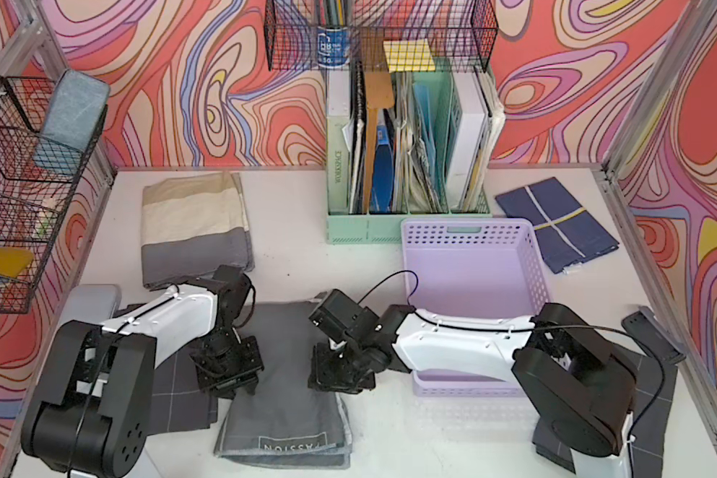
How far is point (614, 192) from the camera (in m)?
1.242
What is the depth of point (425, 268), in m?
1.066
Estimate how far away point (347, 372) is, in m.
0.782
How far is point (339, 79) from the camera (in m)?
0.975
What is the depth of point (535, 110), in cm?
116.2
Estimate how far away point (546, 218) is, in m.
1.128
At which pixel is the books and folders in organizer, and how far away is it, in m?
(429, 144), 0.938 m
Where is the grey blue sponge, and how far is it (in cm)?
(79, 101), 82.5 cm
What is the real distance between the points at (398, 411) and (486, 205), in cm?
43.5
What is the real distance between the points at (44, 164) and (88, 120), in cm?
9.4
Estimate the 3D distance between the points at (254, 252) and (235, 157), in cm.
27.7
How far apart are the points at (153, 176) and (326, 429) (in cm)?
71.9
